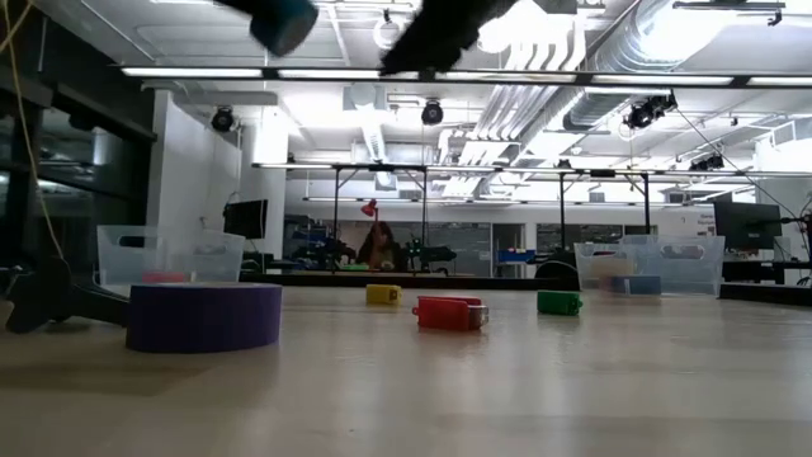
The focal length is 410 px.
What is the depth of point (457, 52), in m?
0.45
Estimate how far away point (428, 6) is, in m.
0.35
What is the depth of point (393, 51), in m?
0.36
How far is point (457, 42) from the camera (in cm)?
36.4
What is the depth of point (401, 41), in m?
0.36
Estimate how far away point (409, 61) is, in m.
0.37
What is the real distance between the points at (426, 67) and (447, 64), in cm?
2.4
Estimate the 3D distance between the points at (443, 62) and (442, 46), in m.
0.06
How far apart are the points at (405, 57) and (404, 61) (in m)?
0.003
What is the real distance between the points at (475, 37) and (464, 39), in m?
0.05
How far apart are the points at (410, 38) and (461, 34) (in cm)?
4.4
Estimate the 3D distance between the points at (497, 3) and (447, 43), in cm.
5.8
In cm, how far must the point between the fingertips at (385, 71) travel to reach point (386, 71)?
1.7
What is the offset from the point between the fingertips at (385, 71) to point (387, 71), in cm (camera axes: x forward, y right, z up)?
1.6, 0.2, 0.6
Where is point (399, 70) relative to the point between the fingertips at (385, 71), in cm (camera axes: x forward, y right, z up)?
1.8, 1.3, 0.8
